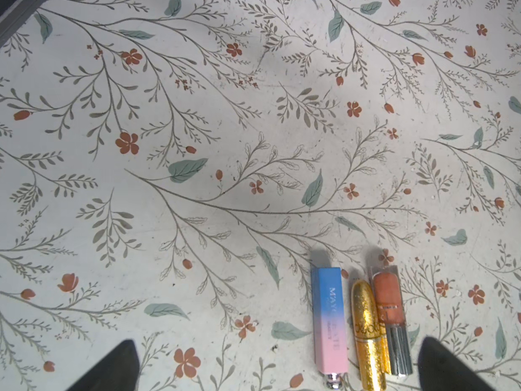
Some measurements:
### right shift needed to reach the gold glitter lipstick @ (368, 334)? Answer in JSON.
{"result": true}

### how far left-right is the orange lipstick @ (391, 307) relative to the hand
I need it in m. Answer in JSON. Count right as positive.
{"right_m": 0.090}

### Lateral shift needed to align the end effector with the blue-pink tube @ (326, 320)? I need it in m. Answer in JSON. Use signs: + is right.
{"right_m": 0.038}

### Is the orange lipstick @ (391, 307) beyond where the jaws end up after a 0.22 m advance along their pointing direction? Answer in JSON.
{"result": false}

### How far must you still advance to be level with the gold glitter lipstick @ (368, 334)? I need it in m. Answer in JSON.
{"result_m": 0.085}

